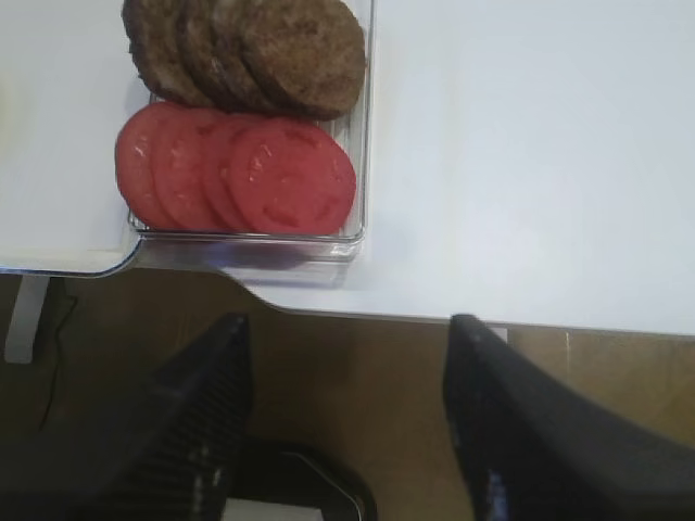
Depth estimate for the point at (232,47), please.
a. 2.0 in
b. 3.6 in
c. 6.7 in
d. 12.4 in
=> d.
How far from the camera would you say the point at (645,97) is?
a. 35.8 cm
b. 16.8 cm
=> a.
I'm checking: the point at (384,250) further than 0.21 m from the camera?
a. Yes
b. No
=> a.
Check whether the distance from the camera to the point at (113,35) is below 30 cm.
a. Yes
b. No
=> b.
